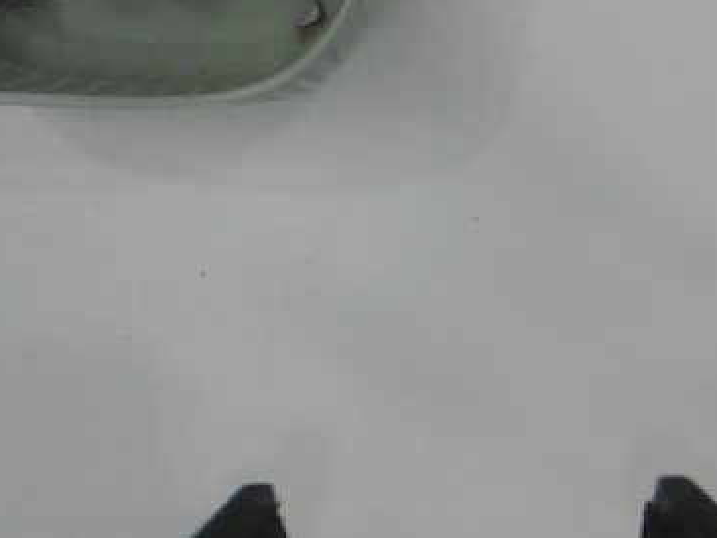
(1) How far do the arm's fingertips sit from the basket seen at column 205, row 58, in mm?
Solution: 227
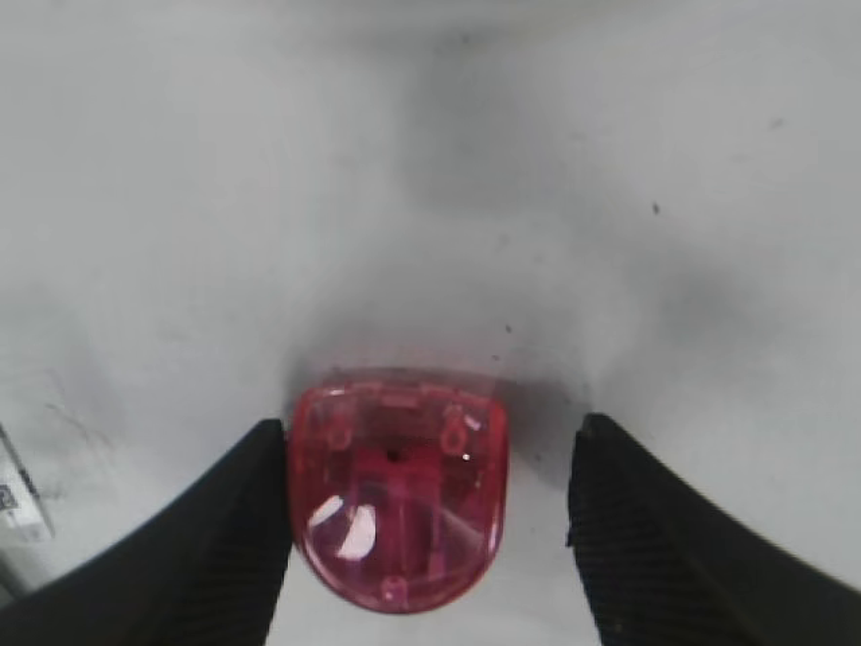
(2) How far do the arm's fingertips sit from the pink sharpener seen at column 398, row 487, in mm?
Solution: 14
